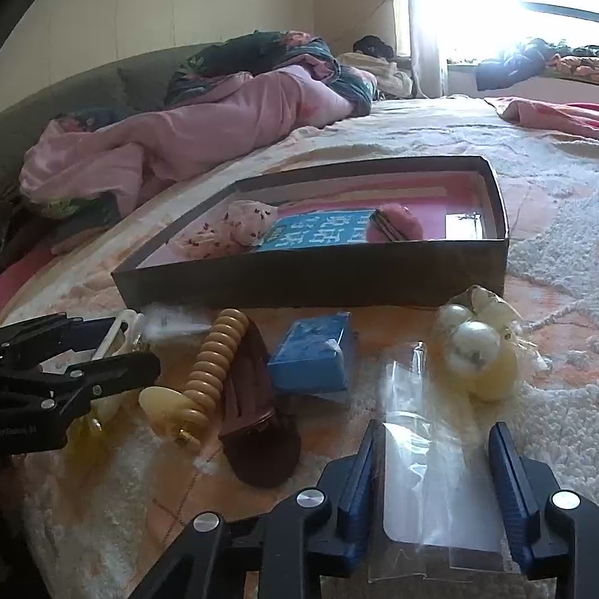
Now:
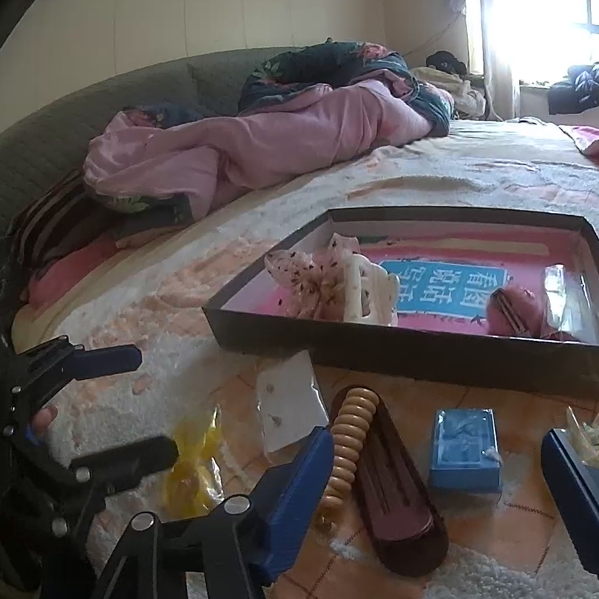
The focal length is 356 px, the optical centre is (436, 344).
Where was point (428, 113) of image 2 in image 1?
[349, 94]
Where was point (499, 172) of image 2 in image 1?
[412, 137]
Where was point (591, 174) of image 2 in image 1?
[506, 131]
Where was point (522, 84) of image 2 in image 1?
[450, 62]
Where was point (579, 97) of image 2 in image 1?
[508, 72]
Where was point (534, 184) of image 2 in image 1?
[444, 143]
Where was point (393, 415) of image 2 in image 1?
[266, 339]
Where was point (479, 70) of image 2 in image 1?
[406, 52]
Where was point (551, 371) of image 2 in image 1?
[422, 277]
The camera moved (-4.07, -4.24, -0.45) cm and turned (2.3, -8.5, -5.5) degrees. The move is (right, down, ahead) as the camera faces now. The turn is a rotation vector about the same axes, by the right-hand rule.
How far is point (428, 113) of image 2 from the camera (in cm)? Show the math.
Same point in image 1: (349, 94)
Lens distortion: too large to triangulate
Depth by eye ≈ 104.9 cm
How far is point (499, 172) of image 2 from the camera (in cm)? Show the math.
Same point in image 1: (412, 137)
Lens distortion: too large to triangulate
Depth by eye ≈ 61.5 cm
